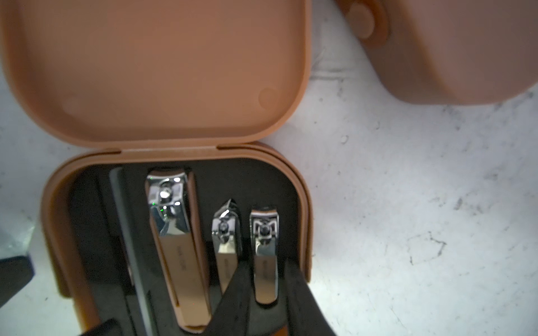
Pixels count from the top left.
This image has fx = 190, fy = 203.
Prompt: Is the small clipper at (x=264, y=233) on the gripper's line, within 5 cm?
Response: Yes.

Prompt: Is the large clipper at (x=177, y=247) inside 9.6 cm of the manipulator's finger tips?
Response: Yes.

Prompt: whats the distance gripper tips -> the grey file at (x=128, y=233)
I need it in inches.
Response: Something like 2.6 in.

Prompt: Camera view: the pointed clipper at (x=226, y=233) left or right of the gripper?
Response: I'm going with left.

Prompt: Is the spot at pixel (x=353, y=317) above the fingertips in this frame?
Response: No.

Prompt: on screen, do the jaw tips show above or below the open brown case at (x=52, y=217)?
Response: In the photo, the jaw tips are below the open brown case at (x=52, y=217).

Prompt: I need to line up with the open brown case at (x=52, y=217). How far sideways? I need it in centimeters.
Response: It's 8.6 cm to the left.

